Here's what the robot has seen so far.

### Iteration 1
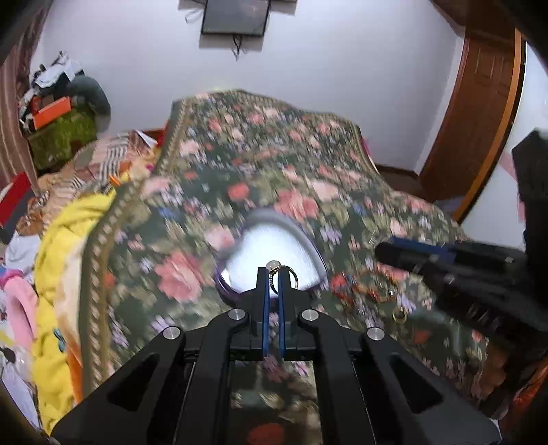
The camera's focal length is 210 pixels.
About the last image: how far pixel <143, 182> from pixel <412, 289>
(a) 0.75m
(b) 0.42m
b


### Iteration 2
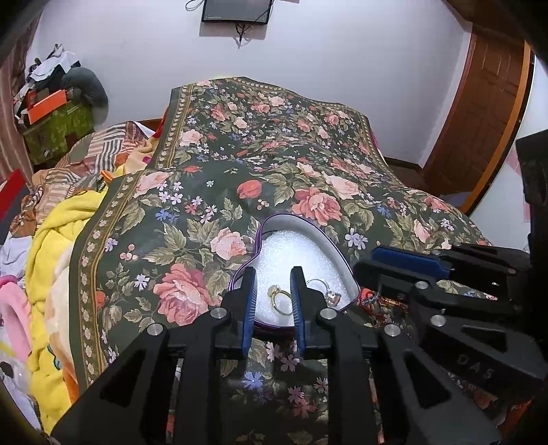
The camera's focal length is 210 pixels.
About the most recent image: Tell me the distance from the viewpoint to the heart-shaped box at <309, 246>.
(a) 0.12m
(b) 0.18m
b


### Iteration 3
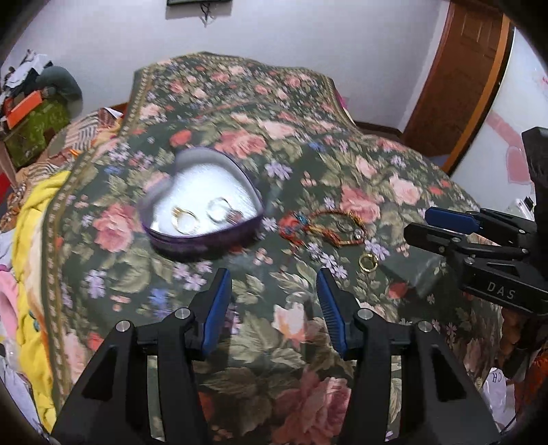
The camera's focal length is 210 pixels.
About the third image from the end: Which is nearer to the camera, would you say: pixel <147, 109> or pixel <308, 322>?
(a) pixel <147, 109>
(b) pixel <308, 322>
b

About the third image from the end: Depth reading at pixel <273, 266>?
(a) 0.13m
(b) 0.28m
a

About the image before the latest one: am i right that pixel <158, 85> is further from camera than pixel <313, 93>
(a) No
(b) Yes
a

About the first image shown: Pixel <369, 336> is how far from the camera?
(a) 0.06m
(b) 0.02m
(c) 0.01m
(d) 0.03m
a

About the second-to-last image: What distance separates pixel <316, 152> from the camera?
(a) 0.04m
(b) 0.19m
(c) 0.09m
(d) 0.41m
d

